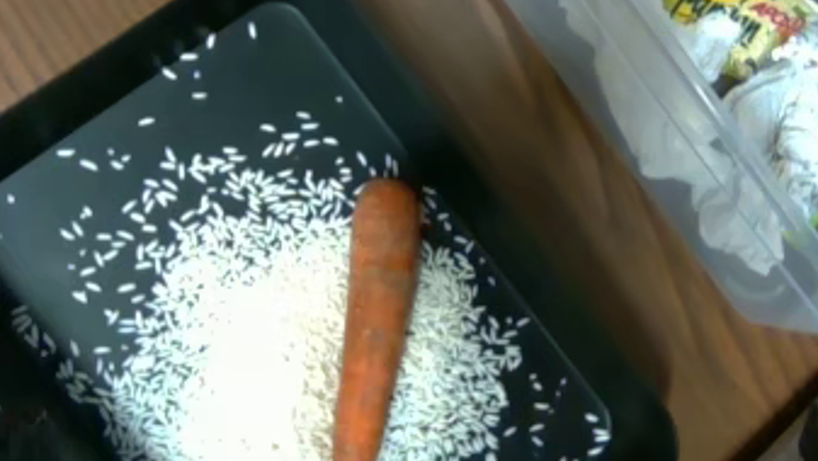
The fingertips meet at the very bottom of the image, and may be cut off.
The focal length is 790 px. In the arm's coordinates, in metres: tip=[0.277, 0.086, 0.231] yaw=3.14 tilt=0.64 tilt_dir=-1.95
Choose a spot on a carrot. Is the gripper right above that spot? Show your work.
Carrot: at (387, 219)
Where the gripper would land: (269, 318)
Gap right in the picture ≈ 0.042 m
Gap up in the picture ≈ 0.040 m
Picture right, in the arm's axes = (cos(yaw), sin(yaw)) = (cos(3.14), sin(3.14)) = (-1.000, 0.002)
Picture up, in the arm's axes = (-sin(yaw), cos(yaw)) = (-0.002, -1.000)
Move = gap right × picture right + gap up × picture up = 0.042 × (-1.000, 0.002) + 0.040 × (-0.002, -1.000) = (-0.042, -0.040) m
Target = tip + move = (0.277, 0.086) + (-0.042, -0.040) = (0.235, 0.046) m
Distance to move = √((-0.042)² + (-0.040)²) = 0.058 m
Lined up (within 0.02 m)? 0.058 ≥ 0.02, so no
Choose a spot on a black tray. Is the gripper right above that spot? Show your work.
Black tray: at (333, 76)
Where the gripper would land: (269, 318)
Gap right in the picture ≈ 0.024 m
Gap up in the picture ≈ 0.103 m
Picture right, in the arm's axes = (cos(yaw), sin(yaw)) = (cos(3.14), sin(3.14)) = (-1.000, 0.002)
Picture up, in the arm's axes = (-sin(yaw), cos(yaw)) = (-0.002, -1.000)
Move = gap right × picture right + gap up × picture up = 0.024 × (-1.000, 0.002) + 0.103 × (-0.002, -1.000) = (-0.024, -0.103) m
Target = tip + move = (0.277, 0.086) + (-0.024, -0.103) = (0.253, -0.017) m
Distance to move = √((-0.024)² + (-0.103)²) = 0.106 m
Lined up (within 0.02 m)? 0.106 ≥ 0.02, so no
